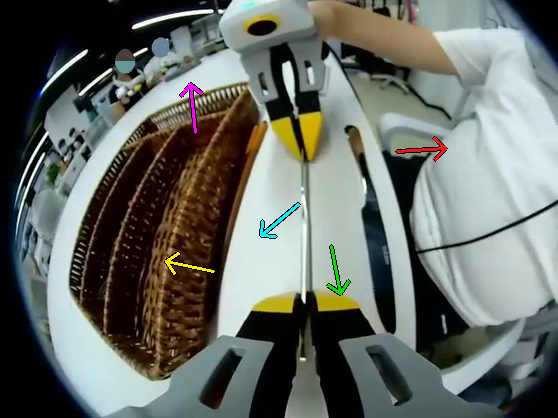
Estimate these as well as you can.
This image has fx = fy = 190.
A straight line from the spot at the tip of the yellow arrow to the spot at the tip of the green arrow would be 11.6 centimeters long.
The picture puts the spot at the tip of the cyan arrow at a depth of 14.6 centimeters.
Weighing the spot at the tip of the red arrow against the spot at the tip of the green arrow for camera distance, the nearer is the spot at the tip of the green arrow.
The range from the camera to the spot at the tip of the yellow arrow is 8.7 centimeters.
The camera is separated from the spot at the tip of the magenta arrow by 45.4 centimeters.
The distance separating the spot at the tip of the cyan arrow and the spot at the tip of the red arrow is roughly 28.7 centimeters.
